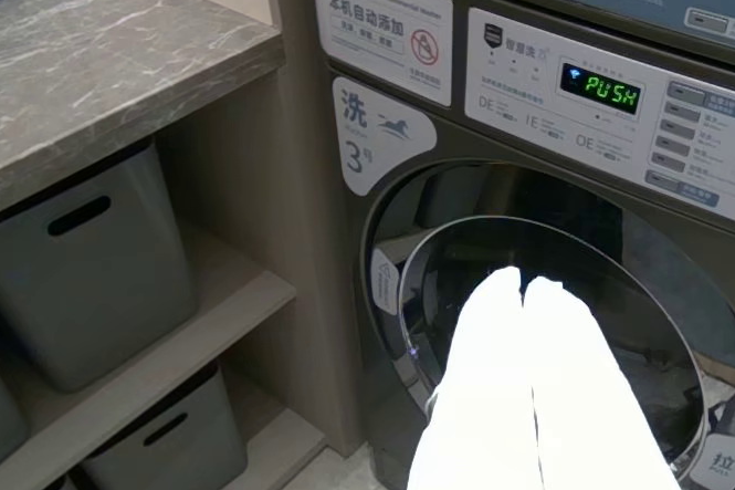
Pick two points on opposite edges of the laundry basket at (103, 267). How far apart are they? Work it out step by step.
Actual size ≈ 22.8 cm
Endpoints: (3, 319), (177, 230)
Size in pixels = sqrt((177 - 3)^2 + (319 - 230)^2) = 195 px
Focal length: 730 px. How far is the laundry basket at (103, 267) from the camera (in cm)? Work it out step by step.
Depth = focal length * actual size / size in pixels = 730 * 22.8 / 195 = 85.4 cm
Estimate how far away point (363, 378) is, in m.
1.175
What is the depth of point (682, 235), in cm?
62.6
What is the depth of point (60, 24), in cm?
80.1
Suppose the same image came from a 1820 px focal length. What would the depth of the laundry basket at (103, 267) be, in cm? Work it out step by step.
Depth = focal length * actual size / size in pixels = 1820 * 22.8 / 195 = 212.8 cm
